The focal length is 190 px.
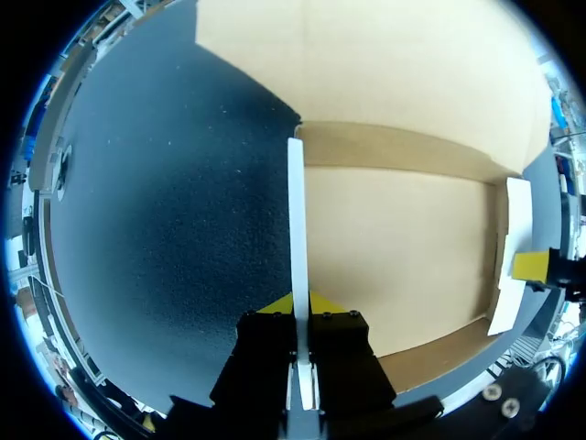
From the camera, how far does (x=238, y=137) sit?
0.107m

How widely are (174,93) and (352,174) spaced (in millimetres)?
156

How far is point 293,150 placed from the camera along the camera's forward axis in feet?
0.277

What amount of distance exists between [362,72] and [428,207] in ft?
0.344

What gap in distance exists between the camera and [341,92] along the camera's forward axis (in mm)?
101

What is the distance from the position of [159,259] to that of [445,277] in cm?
21.0

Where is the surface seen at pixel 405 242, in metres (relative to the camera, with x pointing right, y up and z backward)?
(0.065, -0.010, -0.109)

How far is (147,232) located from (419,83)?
0.244 meters

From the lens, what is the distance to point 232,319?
0.113 meters

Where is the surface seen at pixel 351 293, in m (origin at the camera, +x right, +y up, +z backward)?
(0.031, -0.041, -0.111)

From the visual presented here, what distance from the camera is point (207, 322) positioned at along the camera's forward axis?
11.3 cm

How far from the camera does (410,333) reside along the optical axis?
11.3 cm

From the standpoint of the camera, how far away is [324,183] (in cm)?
10.7

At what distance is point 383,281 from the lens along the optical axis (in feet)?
0.362

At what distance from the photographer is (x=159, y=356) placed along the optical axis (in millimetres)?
117

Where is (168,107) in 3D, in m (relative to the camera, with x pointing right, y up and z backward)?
(-0.105, 0.094, -0.104)

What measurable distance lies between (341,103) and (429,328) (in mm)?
178

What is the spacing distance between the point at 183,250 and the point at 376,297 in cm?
13.0
